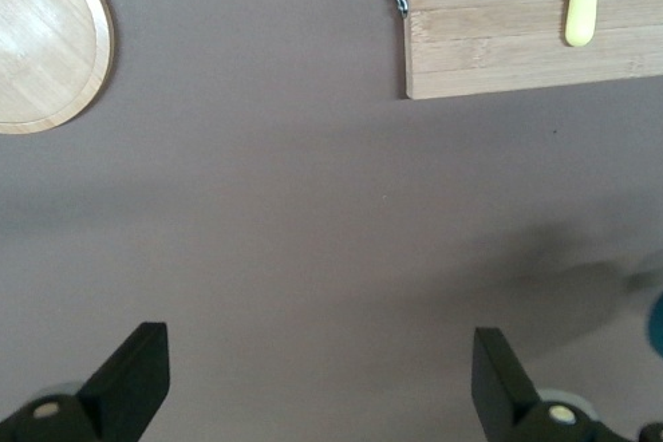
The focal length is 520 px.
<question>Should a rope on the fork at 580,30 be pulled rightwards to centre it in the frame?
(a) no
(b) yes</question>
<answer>(a)</answer>
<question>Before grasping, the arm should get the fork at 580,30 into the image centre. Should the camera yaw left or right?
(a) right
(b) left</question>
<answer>(a)</answer>
